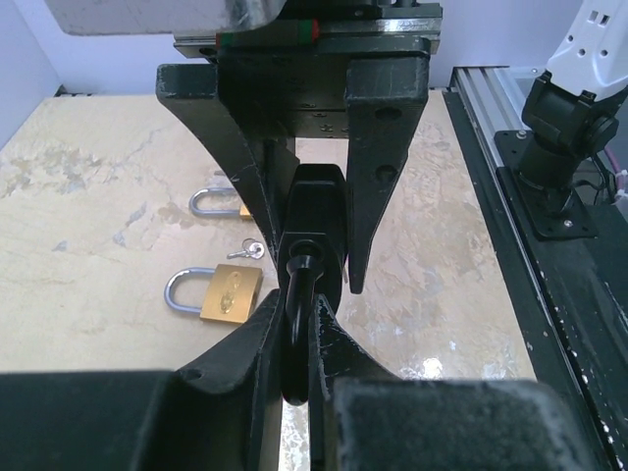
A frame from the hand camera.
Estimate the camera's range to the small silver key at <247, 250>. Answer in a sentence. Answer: The depth is 45.1 cm.
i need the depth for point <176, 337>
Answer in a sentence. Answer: It's roughly 38.6 cm from the lens.
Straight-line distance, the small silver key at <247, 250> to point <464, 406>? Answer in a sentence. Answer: That's roughly 43.0 cm.
